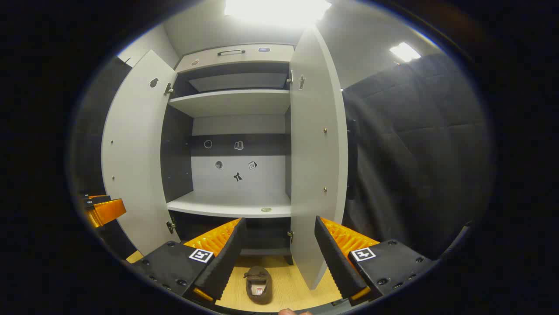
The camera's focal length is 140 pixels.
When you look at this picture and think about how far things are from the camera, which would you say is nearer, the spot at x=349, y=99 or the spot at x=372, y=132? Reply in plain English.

Closer: the spot at x=372, y=132

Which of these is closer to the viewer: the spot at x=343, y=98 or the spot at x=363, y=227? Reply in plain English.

The closer one is the spot at x=363, y=227.

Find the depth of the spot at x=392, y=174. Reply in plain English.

The spot at x=392, y=174 sits about 68 centimetres away.

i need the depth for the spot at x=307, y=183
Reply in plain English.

It's roughly 27 centimetres from the lens.

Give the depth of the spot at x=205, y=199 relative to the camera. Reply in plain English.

50 centimetres or so.

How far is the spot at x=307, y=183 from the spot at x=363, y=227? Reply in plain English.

About 94 centimetres, straight-line.

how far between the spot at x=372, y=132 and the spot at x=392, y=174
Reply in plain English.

~39 centimetres

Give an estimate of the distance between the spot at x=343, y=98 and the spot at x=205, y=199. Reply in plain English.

Just about 148 centimetres.

